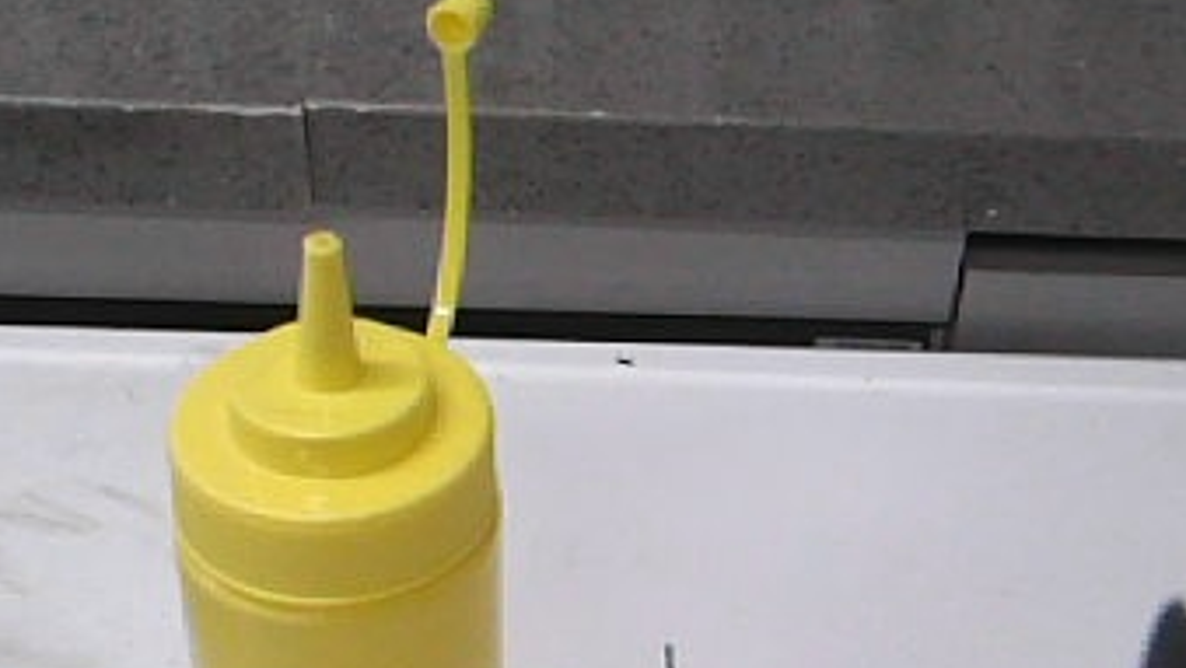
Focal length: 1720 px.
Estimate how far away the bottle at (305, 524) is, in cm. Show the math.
Real size: about 5.8 cm
Edge pixels: (180, 526), (499, 521)
Size in pixels = sqrt((499 - 180)^2 + (526 - 521)^2) = 319 px
Distance = focal length * real size / size in pixels = 1720 * 5.8 / 319 = 31.3 cm
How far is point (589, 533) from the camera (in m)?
0.532
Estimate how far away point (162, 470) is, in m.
0.550
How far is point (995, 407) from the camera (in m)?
0.588
